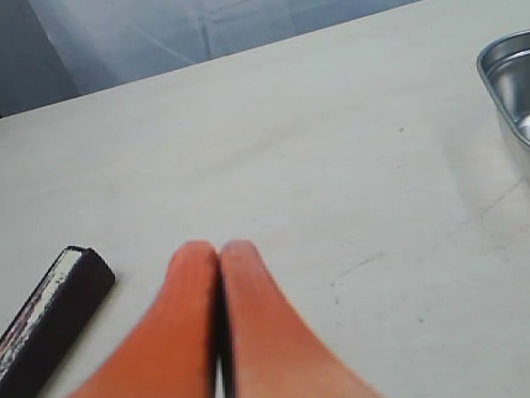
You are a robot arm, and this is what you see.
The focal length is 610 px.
With col = int(2 * x / width), which index would the dark flat bar get, column 1 or column 0?
Column 0

If the gripper is at the image centre, which way, right or left, must it move in the image to reach the dark flat bar?
Left

